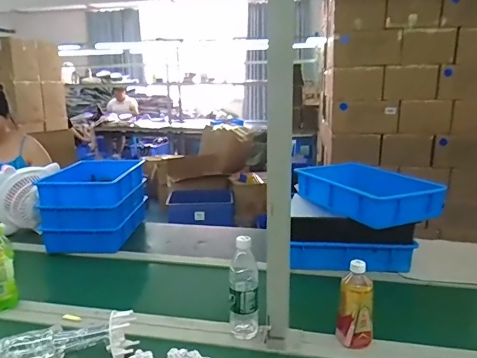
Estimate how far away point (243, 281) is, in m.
0.885
